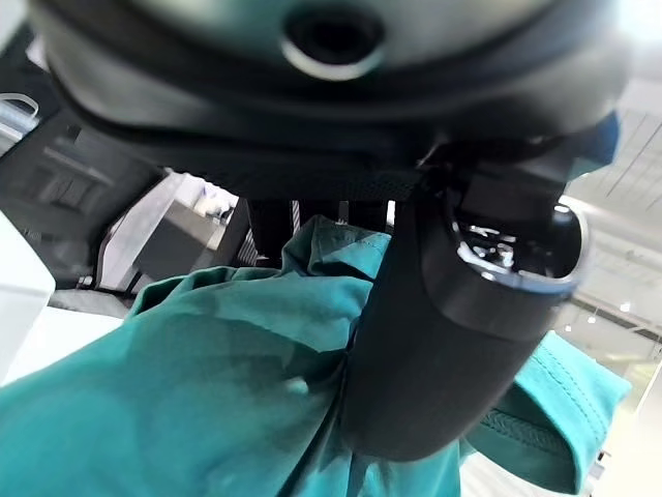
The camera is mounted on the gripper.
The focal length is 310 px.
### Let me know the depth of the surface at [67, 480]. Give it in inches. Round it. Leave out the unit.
3

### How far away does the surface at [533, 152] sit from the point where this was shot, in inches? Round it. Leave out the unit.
2

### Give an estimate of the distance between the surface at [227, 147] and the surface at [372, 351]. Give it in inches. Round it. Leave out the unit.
2

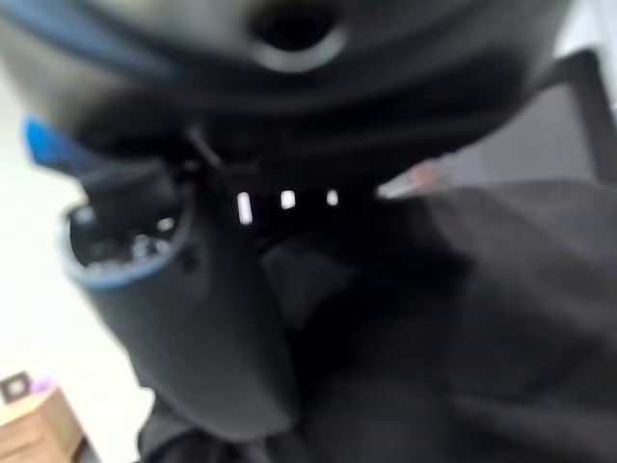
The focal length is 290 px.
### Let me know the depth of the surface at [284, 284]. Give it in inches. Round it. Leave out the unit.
5

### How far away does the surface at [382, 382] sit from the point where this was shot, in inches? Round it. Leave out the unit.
4

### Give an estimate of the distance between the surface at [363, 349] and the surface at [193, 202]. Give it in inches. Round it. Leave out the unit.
3

